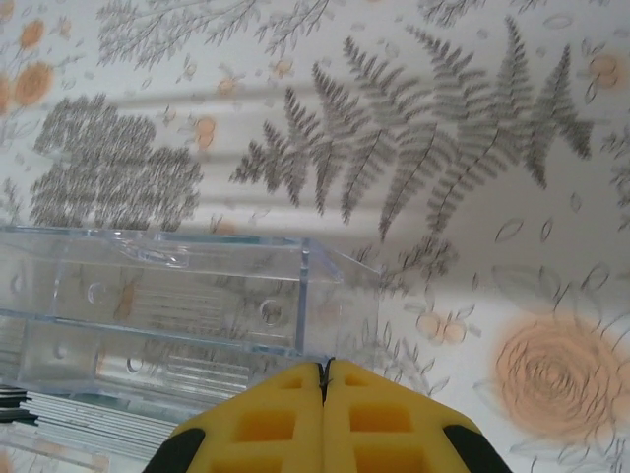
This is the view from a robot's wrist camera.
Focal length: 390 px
The spot at (480, 233) has a depth from the camera of 16 cm.
The spot at (543, 280) and the spot at (423, 130) sit about 8 cm from each other.
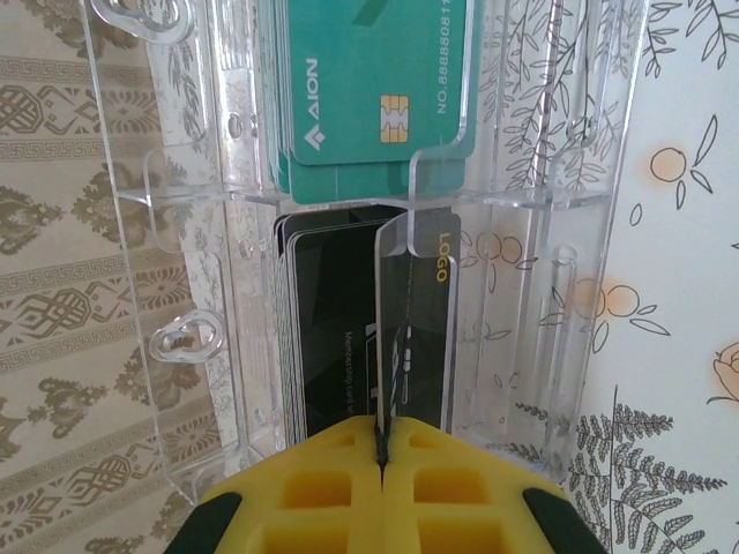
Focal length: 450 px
The spot at (31, 404) has a depth from the camera of 32 cm.
The spot at (19, 187) and the spot at (102, 260) sit about 7 cm from each other.
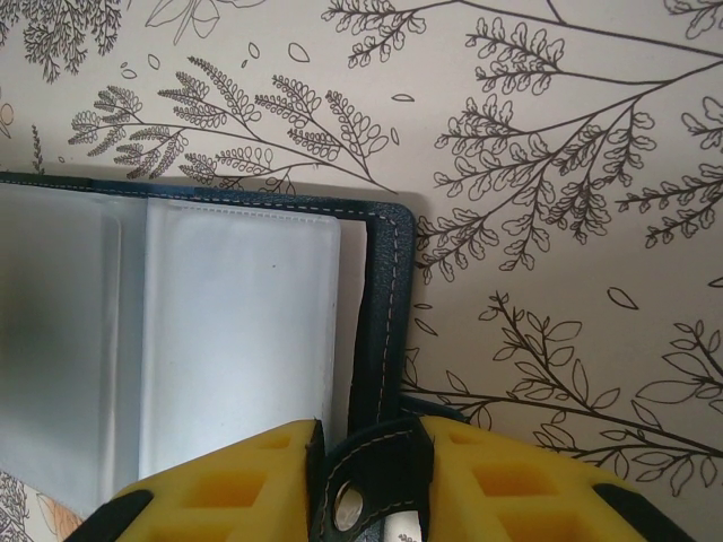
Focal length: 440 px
The spot at (183, 110) has a depth from the camera of 12 cm.
The spot at (515, 429) and the spot at (183, 110) sit about 11 cm from each other.
